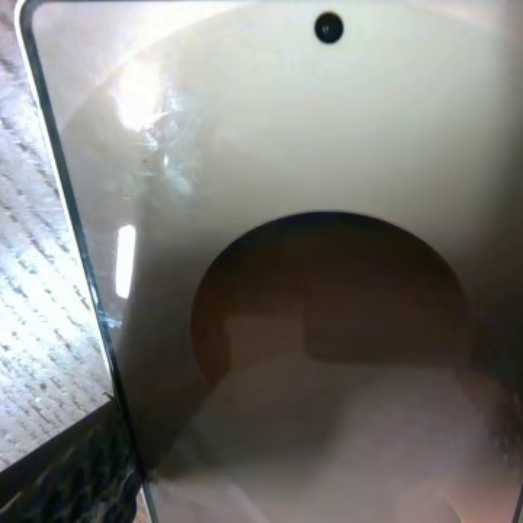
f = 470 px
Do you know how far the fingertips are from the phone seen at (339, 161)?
5.4 centimetres
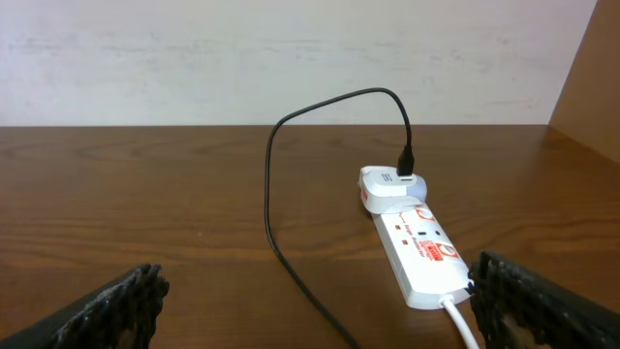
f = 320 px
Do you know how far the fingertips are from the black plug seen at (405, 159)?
27.7 centimetres
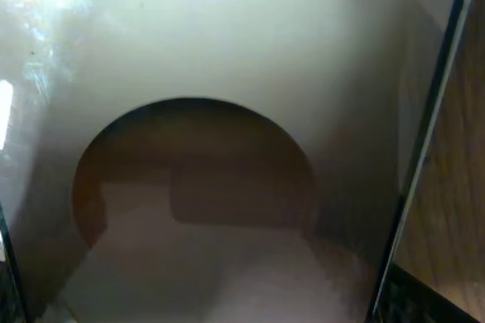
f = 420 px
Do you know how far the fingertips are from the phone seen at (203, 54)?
5.4 centimetres
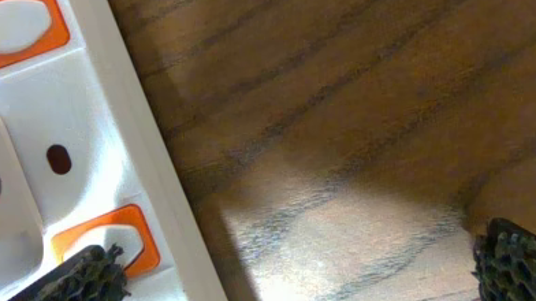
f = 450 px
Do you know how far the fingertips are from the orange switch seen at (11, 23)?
8.0 centimetres
